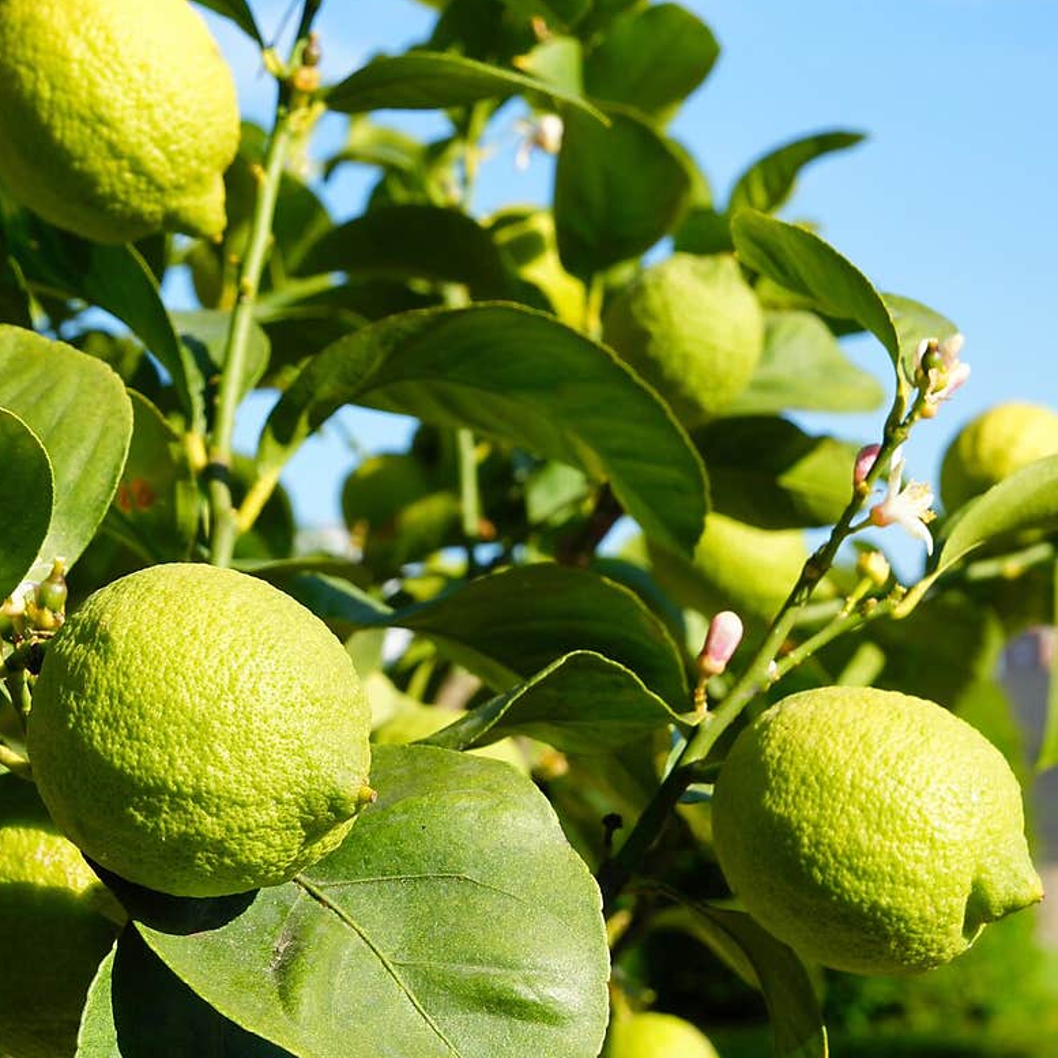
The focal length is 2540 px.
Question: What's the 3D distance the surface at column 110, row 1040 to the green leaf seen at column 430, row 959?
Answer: Going straight from the surface at column 110, row 1040 to the green leaf seen at column 430, row 959 covers 65 millimeters.

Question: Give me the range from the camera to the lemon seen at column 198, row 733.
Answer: The lemon seen at column 198, row 733 appears at a camera distance of 476 millimeters.

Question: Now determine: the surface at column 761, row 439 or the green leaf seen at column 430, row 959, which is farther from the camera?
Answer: Between the surface at column 761, row 439 and the green leaf seen at column 430, row 959, the greater distance from the camera belongs to the surface at column 761, row 439.

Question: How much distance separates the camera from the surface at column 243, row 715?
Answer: The distance from the camera to the surface at column 243, row 715 is 477 millimeters.

